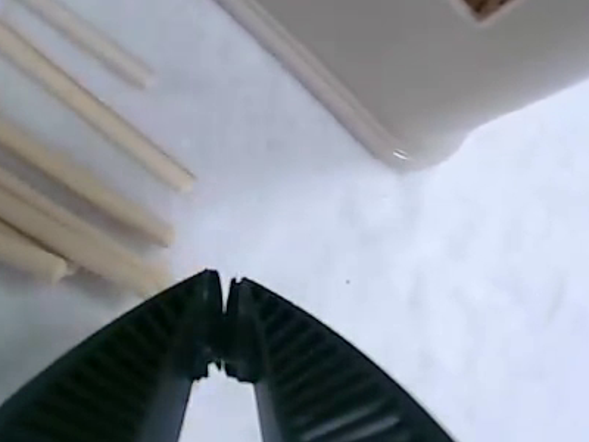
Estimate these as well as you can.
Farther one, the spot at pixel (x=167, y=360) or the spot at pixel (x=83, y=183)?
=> The spot at pixel (x=83, y=183).
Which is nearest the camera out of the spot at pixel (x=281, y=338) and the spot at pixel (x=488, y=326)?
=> The spot at pixel (x=281, y=338).
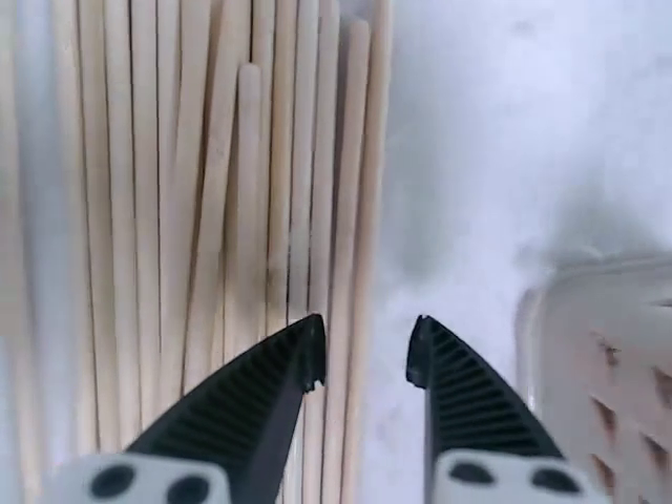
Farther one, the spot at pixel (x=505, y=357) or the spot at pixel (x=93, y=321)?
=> The spot at pixel (x=505, y=357).
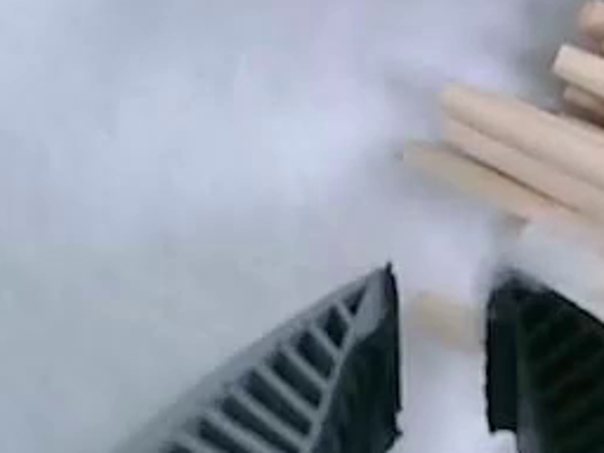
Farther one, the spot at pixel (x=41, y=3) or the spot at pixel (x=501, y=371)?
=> The spot at pixel (x=41, y=3).
